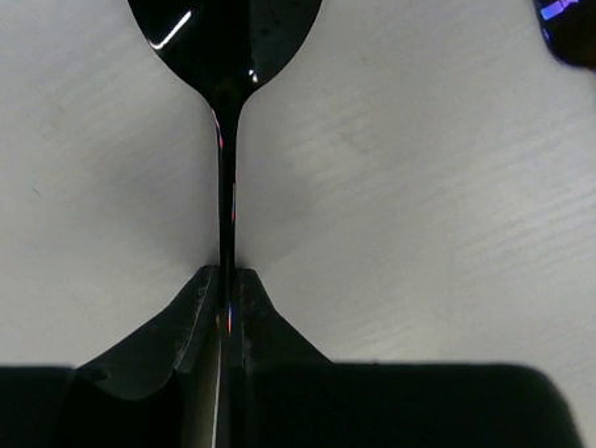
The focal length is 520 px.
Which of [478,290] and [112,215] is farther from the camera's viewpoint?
[478,290]

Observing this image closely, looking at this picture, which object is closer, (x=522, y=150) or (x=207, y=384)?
(x=207, y=384)

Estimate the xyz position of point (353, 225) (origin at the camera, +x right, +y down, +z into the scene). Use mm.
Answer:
(15, 1, 140)

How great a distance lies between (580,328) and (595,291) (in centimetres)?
1.6

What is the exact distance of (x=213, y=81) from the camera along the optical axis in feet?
0.358

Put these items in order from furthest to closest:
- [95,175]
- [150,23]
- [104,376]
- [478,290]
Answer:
[478,290]
[95,175]
[150,23]
[104,376]

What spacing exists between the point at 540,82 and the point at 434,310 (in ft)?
0.236

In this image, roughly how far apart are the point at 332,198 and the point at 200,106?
41 mm

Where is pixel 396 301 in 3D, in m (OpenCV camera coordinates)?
(0.029, 0.023, 0.158)

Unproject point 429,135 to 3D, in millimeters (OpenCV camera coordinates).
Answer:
(32, -22, 128)

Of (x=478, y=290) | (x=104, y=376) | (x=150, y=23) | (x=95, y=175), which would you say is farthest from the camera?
(x=478, y=290)

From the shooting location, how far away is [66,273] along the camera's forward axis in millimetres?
136

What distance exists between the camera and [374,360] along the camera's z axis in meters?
0.172

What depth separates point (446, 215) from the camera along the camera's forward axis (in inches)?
5.60

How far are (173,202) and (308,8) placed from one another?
5.7 centimetres

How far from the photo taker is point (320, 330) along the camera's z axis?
0.528 ft

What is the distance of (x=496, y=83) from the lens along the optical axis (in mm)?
123

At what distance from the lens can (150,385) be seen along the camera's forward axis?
6.5 cm

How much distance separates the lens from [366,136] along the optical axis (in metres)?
0.126

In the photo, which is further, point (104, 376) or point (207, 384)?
point (207, 384)

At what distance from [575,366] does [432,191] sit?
0.097 meters

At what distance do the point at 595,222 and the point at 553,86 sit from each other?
0.153ft

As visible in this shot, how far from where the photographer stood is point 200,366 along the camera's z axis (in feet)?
0.301
